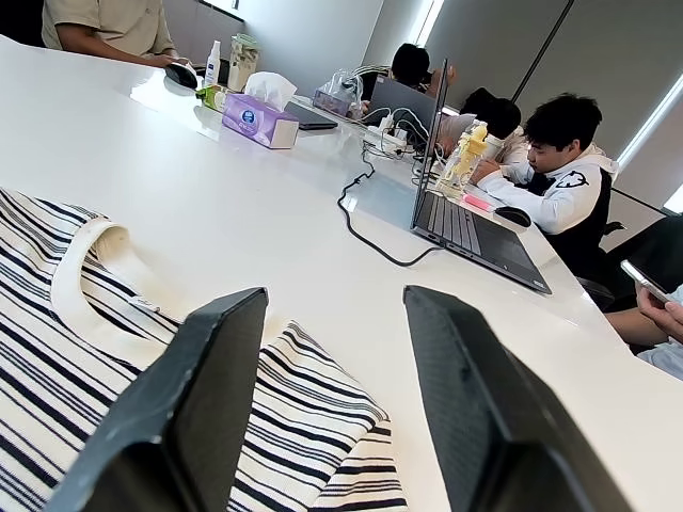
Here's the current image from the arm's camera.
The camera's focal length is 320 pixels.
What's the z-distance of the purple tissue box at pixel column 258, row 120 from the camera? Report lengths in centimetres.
Estimated at 62.5 cm.
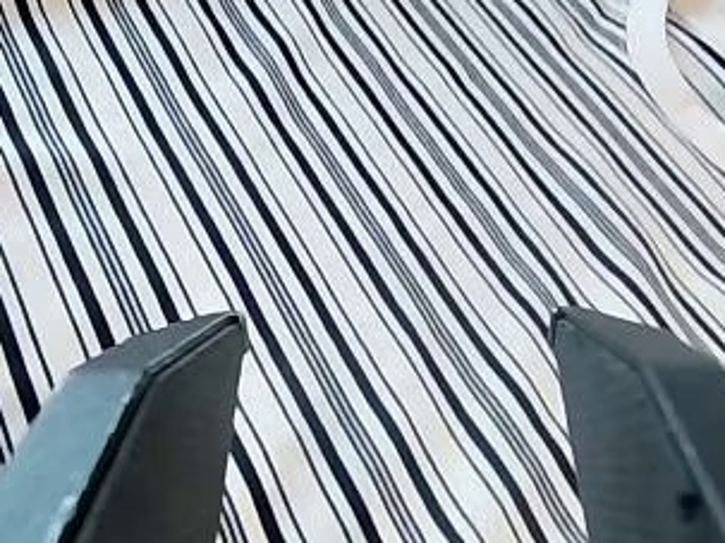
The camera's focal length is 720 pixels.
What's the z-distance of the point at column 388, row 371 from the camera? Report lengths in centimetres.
Estimated at 18.9 cm.
